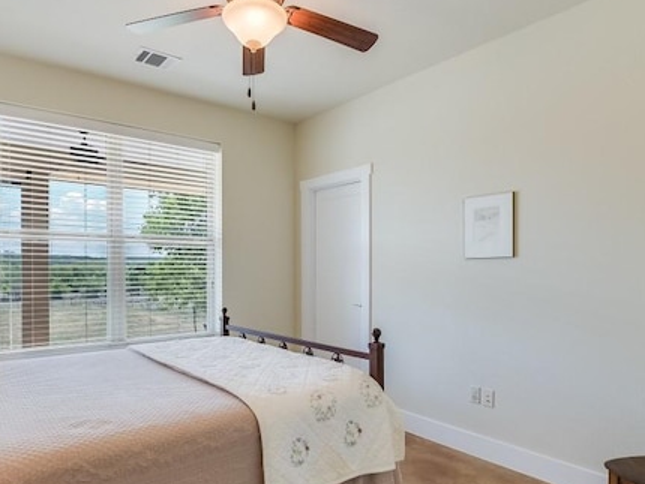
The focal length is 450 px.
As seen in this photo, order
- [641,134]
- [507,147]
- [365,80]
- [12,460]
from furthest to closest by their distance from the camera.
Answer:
[365,80] → [507,147] → [641,134] → [12,460]

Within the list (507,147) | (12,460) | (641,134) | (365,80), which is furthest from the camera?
(365,80)

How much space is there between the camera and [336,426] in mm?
1867

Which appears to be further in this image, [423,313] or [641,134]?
[423,313]

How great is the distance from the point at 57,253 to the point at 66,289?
279 millimetres

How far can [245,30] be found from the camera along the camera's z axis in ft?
6.44

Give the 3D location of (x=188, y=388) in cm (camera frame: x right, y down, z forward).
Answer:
(-59, 64, 188)

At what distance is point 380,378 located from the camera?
230 cm

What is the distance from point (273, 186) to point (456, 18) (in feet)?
7.26

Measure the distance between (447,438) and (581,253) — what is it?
158 cm

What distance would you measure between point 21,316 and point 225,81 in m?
2.36

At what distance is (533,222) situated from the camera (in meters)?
3.00

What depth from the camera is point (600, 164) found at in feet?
8.98

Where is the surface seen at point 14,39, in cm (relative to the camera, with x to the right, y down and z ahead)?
(-200, -131, 280)

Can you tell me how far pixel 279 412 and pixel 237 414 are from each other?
17cm

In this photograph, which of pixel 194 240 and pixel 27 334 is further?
pixel 194 240

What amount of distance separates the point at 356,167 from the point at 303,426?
2.73 metres

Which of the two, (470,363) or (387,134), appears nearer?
(470,363)

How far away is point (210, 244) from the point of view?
4.08 m

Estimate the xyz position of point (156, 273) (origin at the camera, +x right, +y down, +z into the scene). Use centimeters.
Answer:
(-142, 27, 372)

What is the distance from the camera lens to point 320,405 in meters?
1.84

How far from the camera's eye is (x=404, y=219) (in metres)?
3.71

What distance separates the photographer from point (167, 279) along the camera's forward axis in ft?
12.4
